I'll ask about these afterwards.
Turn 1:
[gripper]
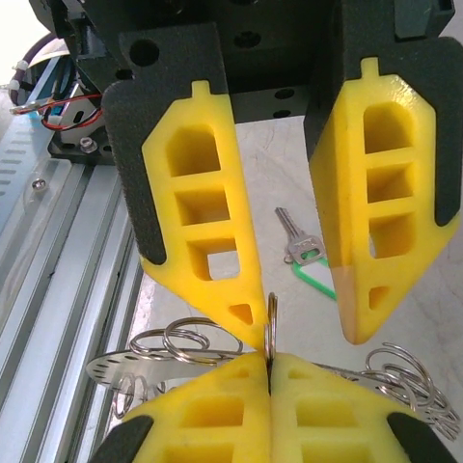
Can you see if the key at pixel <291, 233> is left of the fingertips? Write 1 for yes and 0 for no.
0
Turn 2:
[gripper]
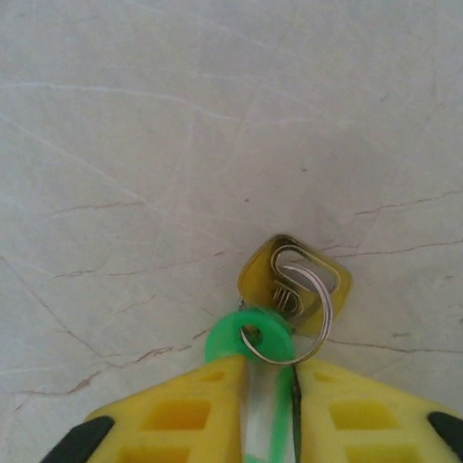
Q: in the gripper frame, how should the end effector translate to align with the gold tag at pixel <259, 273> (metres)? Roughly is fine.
Roughly 0.00 meters left and 0.02 meters up.
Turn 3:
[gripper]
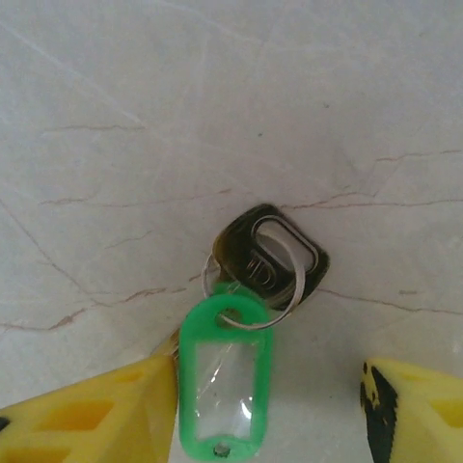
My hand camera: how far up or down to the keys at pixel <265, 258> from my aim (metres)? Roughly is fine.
0.03 meters up in the tool frame.
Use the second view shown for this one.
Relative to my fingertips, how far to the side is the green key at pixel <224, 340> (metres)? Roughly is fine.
0.01 meters left, roughly.
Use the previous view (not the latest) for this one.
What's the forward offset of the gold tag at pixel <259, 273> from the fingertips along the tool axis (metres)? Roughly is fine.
Approx. 0.01 meters.
